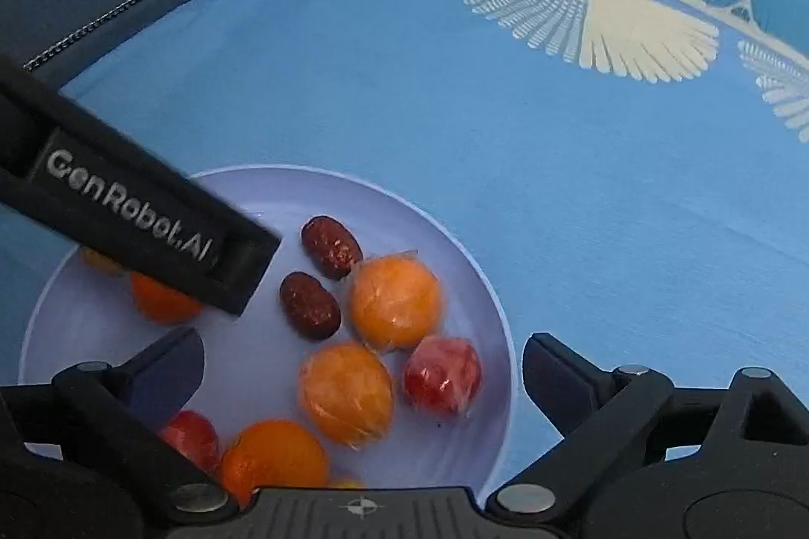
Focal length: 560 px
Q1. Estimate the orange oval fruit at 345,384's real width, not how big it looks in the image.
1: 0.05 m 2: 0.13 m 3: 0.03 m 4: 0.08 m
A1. 3

